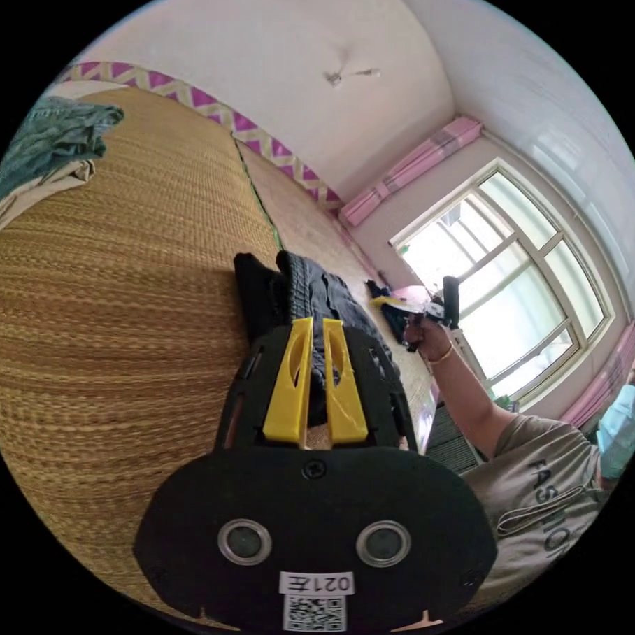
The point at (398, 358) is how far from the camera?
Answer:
1111 mm
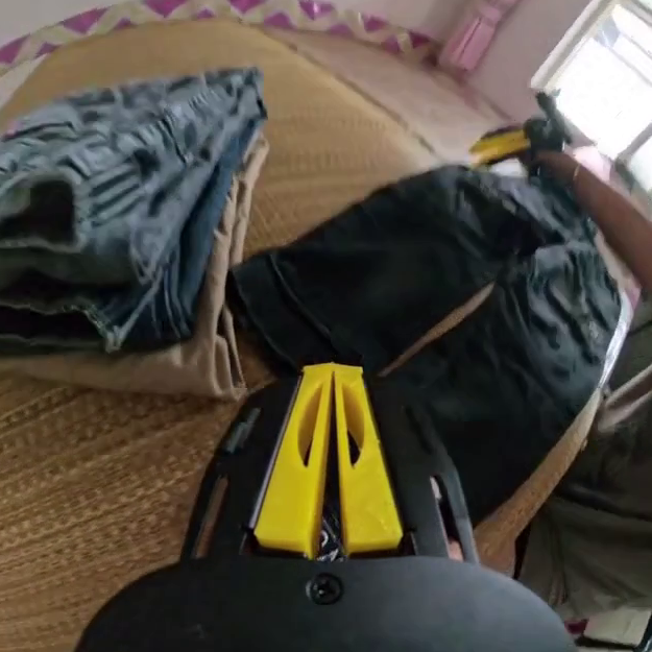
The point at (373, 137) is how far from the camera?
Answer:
770 mm
